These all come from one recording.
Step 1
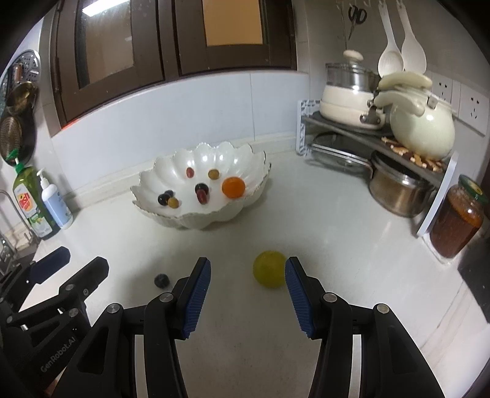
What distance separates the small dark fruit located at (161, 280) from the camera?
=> 23.4cm.
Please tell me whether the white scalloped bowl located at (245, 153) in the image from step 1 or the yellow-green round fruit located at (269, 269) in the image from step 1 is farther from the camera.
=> The white scalloped bowl.
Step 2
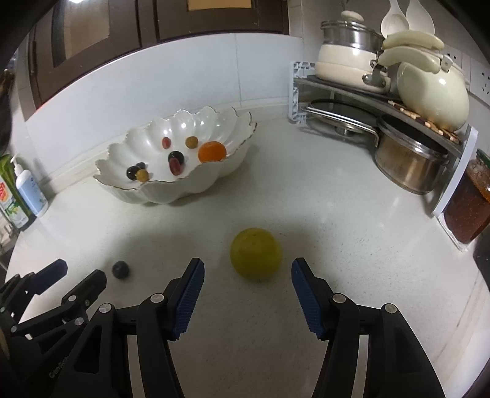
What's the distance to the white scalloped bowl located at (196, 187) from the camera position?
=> 22.0cm.
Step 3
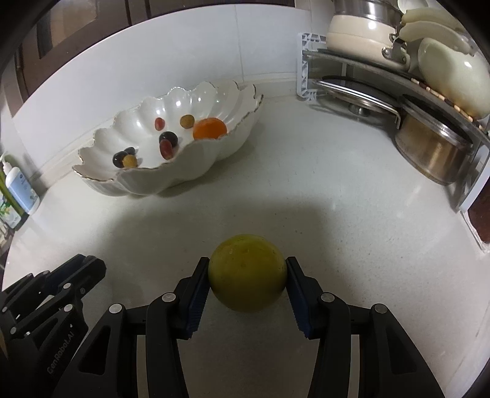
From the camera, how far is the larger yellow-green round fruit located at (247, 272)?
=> 9.0cm.
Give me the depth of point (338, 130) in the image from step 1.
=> 34.8cm.
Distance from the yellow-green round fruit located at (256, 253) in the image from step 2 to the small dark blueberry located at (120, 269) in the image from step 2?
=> 15.4cm.
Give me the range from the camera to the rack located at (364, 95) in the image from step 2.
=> 23.7cm.
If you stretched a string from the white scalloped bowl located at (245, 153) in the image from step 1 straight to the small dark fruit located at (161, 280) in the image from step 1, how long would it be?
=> 32.3cm.
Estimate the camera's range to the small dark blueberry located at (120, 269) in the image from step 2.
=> 17.0cm.
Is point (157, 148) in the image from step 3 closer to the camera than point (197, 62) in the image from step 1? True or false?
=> True.
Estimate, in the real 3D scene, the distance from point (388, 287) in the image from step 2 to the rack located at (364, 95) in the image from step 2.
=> 30.0cm.
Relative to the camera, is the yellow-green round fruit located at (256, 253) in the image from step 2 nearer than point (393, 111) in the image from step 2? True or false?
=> True.
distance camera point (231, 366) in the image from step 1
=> 15.6cm.
